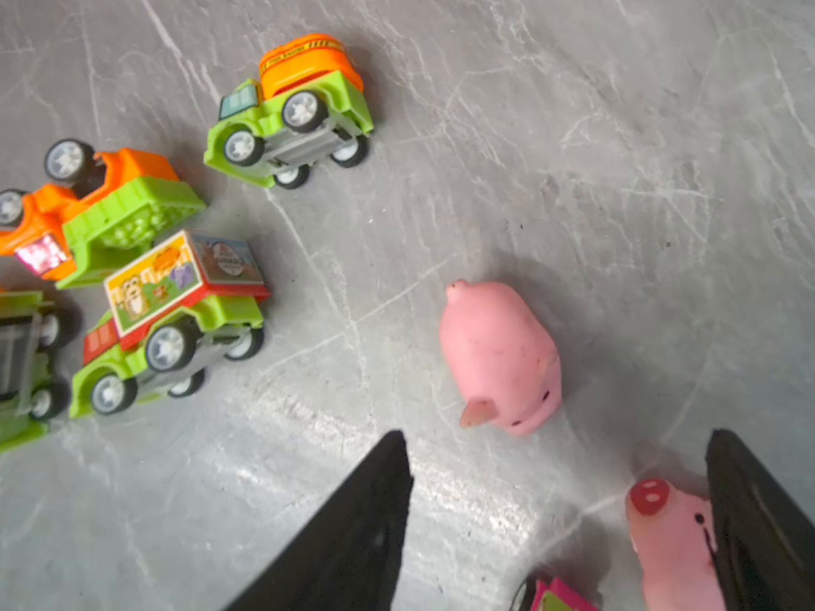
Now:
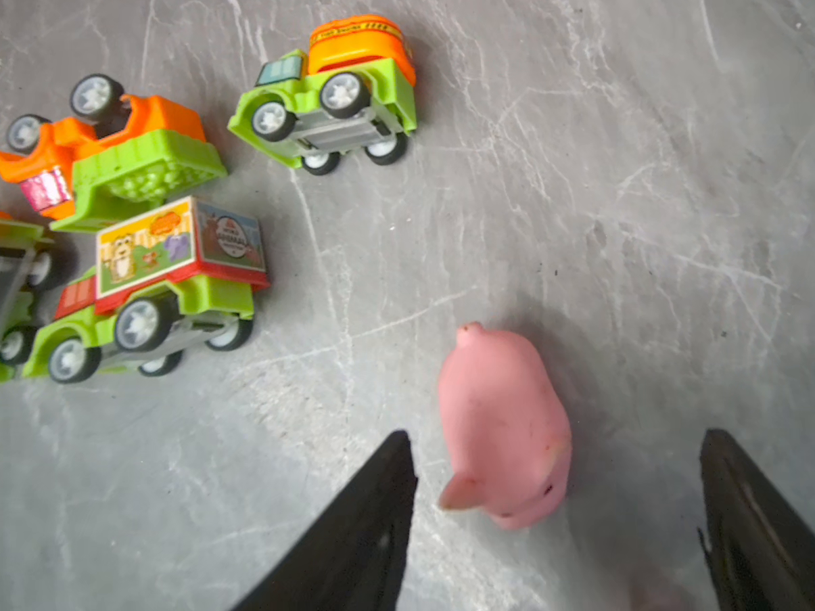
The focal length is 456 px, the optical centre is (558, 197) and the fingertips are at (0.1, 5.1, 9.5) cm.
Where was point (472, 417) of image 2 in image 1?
[473, 353]
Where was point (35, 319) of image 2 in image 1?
[55, 376]
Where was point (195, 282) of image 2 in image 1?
[207, 302]
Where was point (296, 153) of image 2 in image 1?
[268, 173]
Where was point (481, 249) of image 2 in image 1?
[453, 220]
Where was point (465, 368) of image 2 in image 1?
[459, 317]
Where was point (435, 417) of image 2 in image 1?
[442, 368]
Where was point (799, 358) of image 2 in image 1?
[730, 249]
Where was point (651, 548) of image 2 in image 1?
[639, 425]
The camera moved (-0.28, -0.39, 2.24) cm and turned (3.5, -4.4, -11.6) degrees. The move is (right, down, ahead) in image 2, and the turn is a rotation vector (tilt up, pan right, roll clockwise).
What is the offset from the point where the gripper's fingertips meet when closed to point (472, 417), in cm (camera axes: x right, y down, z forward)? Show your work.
Match in image 1: (473, 353)
Lens distortion: small
Corrected for the turn = (473, 353) rotated by (-3.5, 4.4, 11.6) degrees = (475, 365)
Parallax in y = 365 - 417 = -52 px
Pixels from centre = 365 - 197 = 168 px
Depth = (focal length × move down - pixels from centre × move ahead) / parallax = (456 × (-0.39) - 168 × 2.24) / (-52) = (-177.84 - 376.32) / (-52) = -554.16 / (-52) = 10.7 cm
Right of the camera ≈ -2.0 cm
Down from the camera ≈ 4.8 cm
Offset = (right, down, depth) - fingertips = (-2.0, 4.8, 10.7) - (0.1, 5.1, 9.5) = (-2.1, -0.3, 1.2) cm
Is that point where the fingertips would close? maybe
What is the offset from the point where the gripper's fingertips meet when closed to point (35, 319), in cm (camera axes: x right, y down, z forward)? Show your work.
Match in image 1: (55, 376)
Lens distortion: small
Corrected for the turn = (55, 376) rotated by (-3.5, 4.4, 11.6) degrees = (93, 297)
Parallax in x = 93 - 35 = 58 px
Pixels from centre = 93 - 558 = -465 px
Depth = (focal length × move right - pixels from centre × move ahead) / parallax = (456 × (-0.28) - (-465) × 2.24) / 58 = (-127.68 - (-1041.6)) / 58 = 913.92 / 58 = 15.8 cm
Right of the camera ≈ -18.2 cm
Down from the camera ≈ 4.0 cm
Offset = (right, down, depth) - fingertips = (-18.2, 4.0, 15.8) - (0.1, 5.1, 9.5) = (-18.3, -1.1, 6.3) cm
Is that point where the fingertips would close? no
